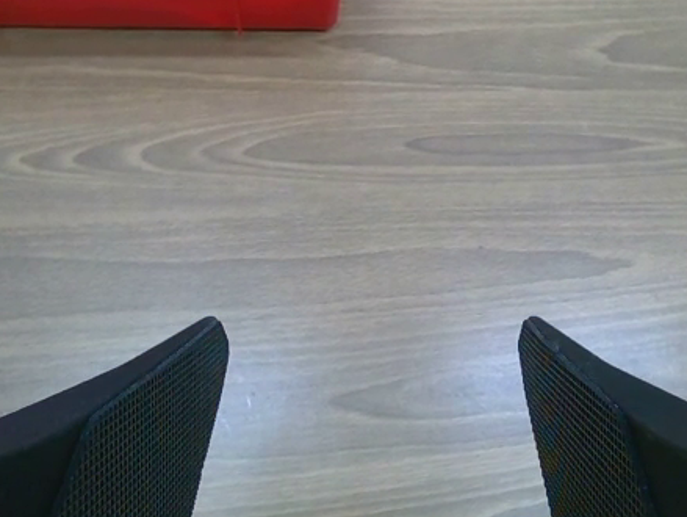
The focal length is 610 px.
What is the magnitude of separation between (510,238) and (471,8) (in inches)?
6.48

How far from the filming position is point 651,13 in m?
0.41

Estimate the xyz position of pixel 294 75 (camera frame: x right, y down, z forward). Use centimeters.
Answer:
(-2.9, -11.1, 37.7)

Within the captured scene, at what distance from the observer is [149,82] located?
0.37 meters

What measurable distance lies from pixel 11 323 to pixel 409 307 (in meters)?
0.20

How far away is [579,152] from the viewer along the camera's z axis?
37.3 centimetres

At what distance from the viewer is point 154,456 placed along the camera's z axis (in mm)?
111

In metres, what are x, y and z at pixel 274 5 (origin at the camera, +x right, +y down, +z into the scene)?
(-0.039, -0.146, 0.356)

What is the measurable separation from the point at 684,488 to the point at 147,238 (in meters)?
0.31

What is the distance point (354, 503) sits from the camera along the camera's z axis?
0.30 meters

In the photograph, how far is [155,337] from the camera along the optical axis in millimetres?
323

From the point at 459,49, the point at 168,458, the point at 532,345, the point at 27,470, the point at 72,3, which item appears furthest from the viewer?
the point at 459,49

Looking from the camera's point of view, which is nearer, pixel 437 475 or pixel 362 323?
pixel 437 475

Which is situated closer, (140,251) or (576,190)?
(140,251)

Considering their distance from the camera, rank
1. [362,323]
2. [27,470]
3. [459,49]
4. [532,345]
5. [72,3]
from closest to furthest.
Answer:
[27,470] < [532,345] < [362,323] < [72,3] < [459,49]

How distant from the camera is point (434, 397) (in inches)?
12.61

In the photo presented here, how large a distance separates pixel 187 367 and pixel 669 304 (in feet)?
1.02

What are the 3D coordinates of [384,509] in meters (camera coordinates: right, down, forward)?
(0.020, 0.124, 0.302)

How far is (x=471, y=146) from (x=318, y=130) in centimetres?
9.3

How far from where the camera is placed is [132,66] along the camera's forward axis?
14.64 inches

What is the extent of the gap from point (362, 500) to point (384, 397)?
52 millimetres

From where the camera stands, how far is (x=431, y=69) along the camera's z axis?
0.39 meters

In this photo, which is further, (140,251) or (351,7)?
(351,7)
